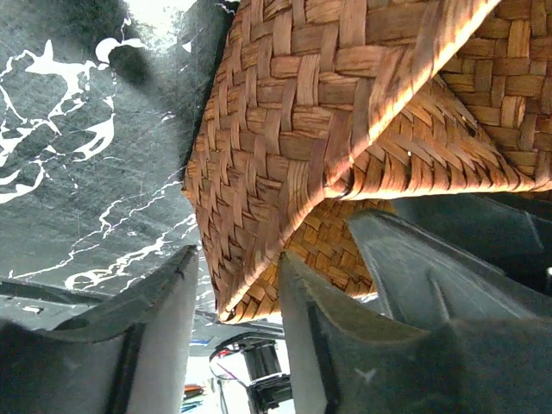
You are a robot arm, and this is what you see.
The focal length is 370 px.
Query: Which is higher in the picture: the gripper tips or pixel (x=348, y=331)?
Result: the gripper tips
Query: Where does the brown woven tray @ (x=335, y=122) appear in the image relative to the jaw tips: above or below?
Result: above
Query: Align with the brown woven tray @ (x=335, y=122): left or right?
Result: right
